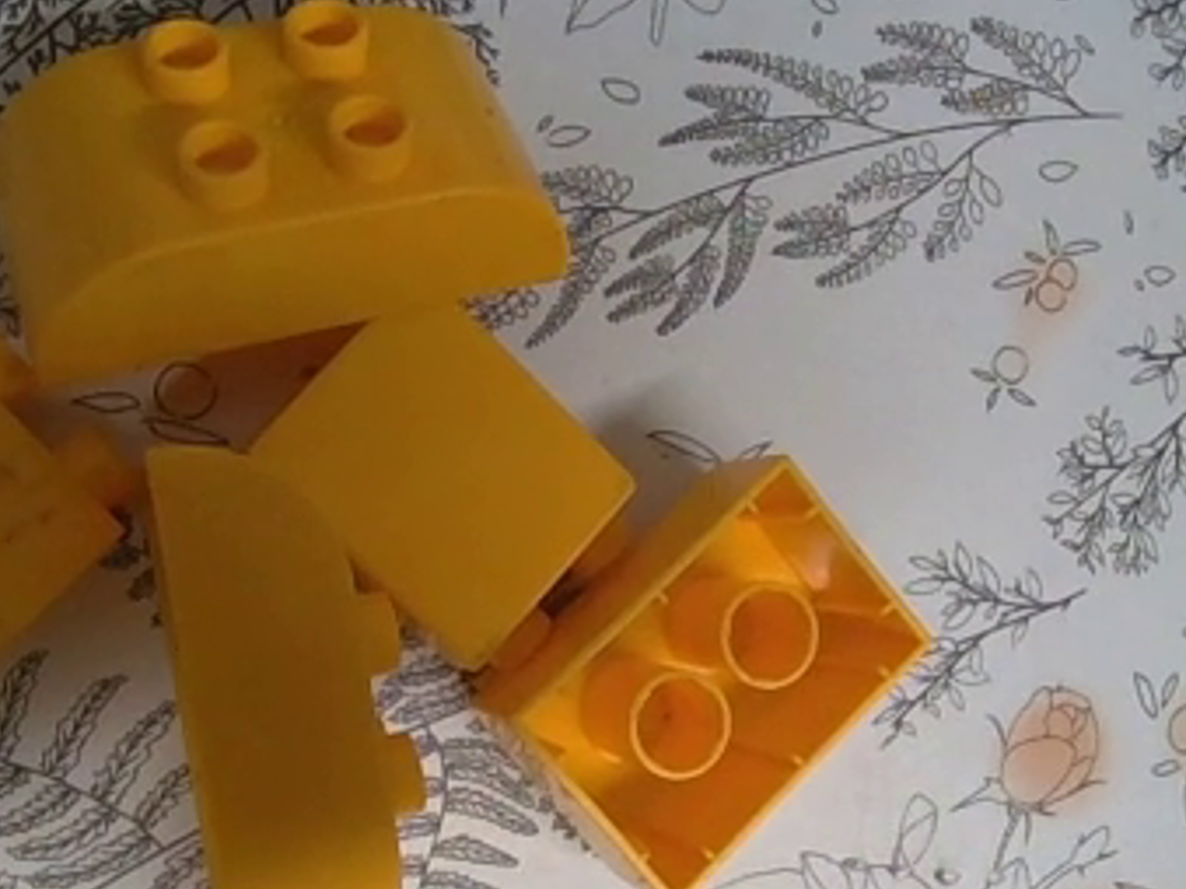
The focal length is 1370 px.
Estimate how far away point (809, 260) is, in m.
0.19
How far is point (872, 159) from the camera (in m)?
0.20
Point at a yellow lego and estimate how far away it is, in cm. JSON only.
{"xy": [211, 187], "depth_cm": 13.9}
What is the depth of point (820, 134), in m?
0.19
